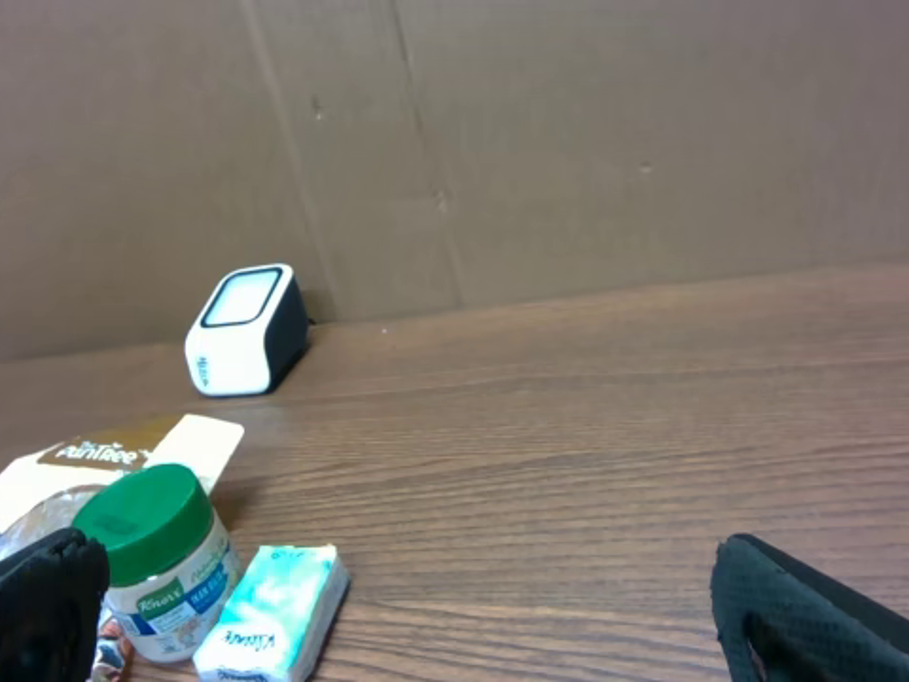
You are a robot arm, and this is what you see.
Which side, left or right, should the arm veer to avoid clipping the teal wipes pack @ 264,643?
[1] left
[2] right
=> 2
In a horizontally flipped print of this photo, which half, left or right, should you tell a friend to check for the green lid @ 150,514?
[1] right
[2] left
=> 1
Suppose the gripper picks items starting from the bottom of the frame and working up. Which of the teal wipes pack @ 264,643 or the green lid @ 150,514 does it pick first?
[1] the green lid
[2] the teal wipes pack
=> 2
